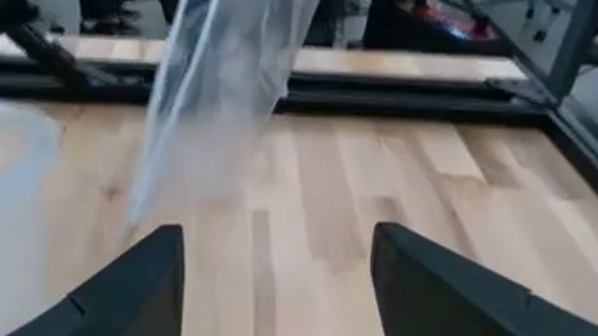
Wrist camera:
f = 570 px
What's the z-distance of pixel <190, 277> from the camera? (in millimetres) Approximately 400 millimetres.
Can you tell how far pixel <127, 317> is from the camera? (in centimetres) It's 7 centimetres away.
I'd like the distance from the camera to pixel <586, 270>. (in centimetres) 46 centimetres, roughly.
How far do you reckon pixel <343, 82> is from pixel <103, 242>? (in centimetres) My estimate is 35 centimetres.
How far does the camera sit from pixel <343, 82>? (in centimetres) About 67 centimetres from the camera.
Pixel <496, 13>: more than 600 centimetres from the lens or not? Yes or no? No.
